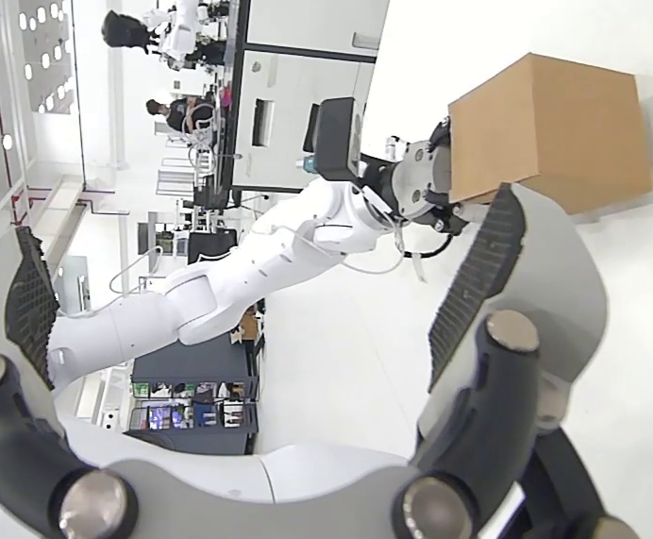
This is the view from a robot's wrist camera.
<question>Which of the carton at x=546, y=137 or the spot at pixel x=25, y=24 is the shorter distance from the camera? Answer in JSON.</question>
<answer>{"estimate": "carton at x=546, y=137"}</answer>
<question>Between the spot at pixel x=314, y=20 and the spot at pixel x=218, y=368, how much farther out is the latter in cm? Answer in JSON.</question>
<answer>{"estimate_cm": 375.8}</answer>
<question>I need to know: is the spot at pixel x=644, y=512 over 20 cm from the camera? Answer in JSON.</question>
<answer>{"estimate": true}</answer>
<question>Give the depth of the spot at pixel x=112, y=86 relative to the camera. (in cm) Answer in JSON.</question>
<answer>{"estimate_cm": 603.2}</answer>
<question>how far the spot at pixel x=314, y=20 from the carton at x=546, y=137
(in cm) Answer in JSON.</question>
<answer>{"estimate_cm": 79.2}</answer>
